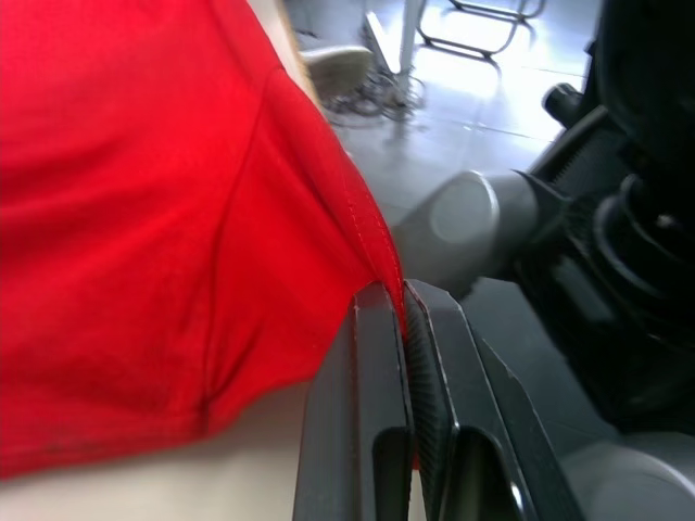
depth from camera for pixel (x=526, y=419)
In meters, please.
0.060 meters from the camera.
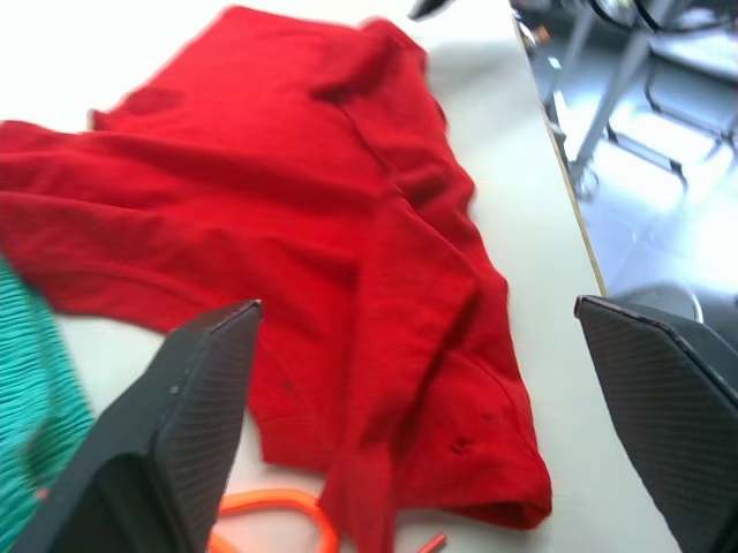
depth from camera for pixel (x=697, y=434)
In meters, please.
0.065 meters from the camera.
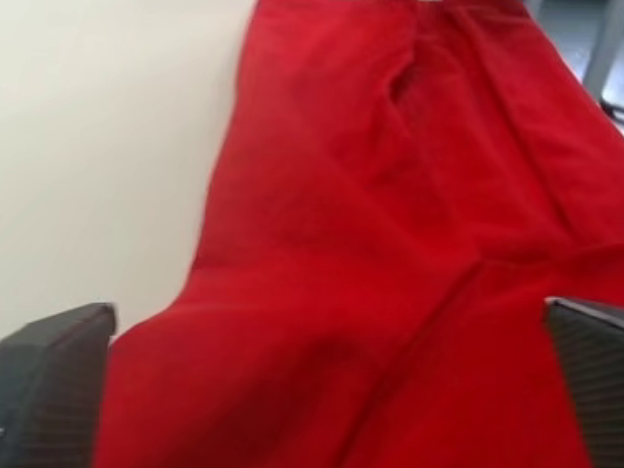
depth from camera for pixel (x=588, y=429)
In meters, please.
0.090 meters from the camera.
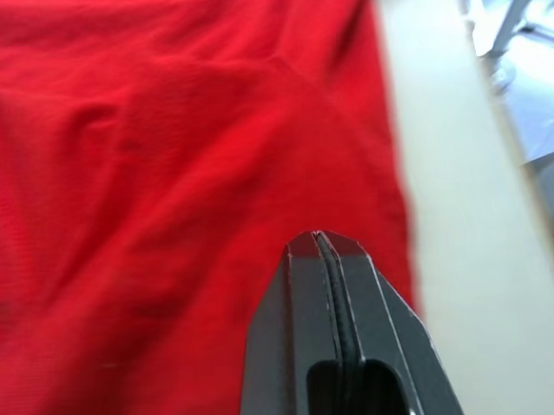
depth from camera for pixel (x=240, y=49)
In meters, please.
0.156 meters from the camera.
